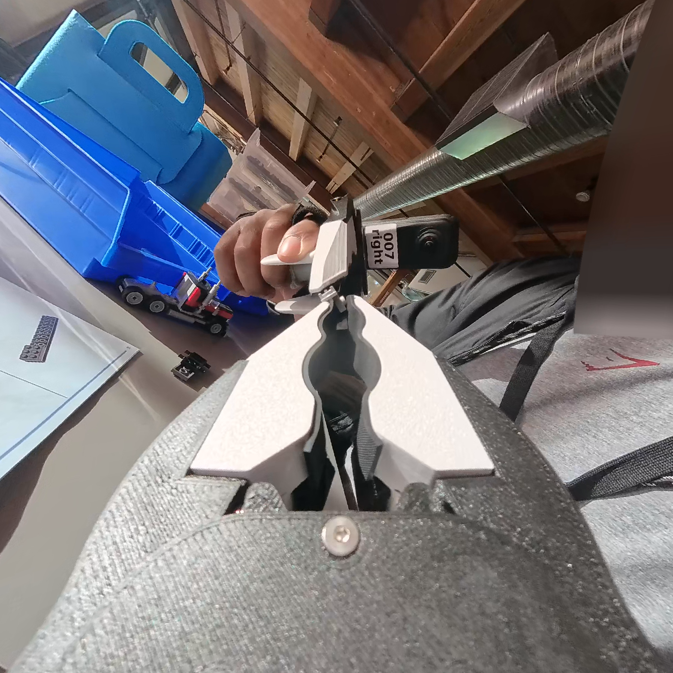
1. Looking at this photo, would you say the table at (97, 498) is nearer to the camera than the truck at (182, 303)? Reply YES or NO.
YES
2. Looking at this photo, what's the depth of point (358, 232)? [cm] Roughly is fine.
24cm
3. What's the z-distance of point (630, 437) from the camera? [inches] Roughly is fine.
8in
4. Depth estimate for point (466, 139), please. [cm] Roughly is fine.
210cm
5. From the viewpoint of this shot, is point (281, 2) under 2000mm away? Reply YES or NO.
NO
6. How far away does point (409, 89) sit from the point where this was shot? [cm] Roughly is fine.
313cm
